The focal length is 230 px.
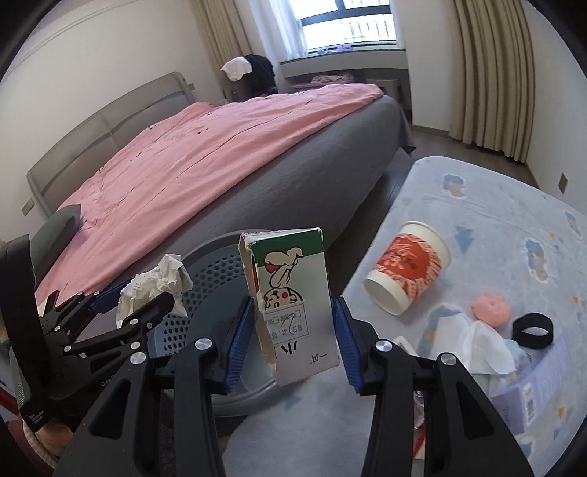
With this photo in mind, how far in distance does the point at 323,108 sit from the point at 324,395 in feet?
2.404

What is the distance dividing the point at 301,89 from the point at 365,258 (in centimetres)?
237.3

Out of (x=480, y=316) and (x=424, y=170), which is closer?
(x=480, y=316)

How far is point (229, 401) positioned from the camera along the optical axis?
0.557 feet

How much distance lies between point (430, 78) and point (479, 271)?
1.831 m

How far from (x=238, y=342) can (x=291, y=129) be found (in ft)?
1.882

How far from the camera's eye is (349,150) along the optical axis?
0.601 metres

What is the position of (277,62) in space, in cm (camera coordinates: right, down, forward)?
(-18.6, -210.1, 194.5)

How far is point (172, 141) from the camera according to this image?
966 mm

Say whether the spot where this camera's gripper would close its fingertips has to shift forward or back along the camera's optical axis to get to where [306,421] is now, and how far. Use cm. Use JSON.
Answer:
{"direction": "forward", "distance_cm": 3.3}

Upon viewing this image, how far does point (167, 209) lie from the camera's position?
1.257 ft

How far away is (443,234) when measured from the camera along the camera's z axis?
273 mm

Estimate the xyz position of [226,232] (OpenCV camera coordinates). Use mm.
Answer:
(-122, -24, 393)

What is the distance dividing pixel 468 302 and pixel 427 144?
5.405ft

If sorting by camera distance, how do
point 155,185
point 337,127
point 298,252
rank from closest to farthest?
point 298,252, point 155,185, point 337,127

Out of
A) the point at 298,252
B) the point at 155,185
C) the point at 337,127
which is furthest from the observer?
the point at 337,127

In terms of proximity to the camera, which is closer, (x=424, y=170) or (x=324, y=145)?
(x=424, y=170)

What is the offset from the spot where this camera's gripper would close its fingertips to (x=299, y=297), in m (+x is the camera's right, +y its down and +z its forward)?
(0.001, -0.012, -0.024)

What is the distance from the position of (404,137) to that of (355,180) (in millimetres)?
534

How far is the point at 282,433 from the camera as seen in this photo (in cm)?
15.7

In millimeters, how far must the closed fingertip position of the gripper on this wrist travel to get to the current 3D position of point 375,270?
114

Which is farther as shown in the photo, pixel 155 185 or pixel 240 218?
pixel 155 185

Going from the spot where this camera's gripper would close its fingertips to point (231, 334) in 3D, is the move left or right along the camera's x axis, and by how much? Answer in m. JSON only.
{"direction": "left", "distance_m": 0.026}

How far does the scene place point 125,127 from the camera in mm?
1425

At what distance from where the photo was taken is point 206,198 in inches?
15.65

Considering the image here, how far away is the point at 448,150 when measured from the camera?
125.8cm

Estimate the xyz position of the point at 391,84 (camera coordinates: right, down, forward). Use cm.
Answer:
(84.7, -140.7, 145.6)
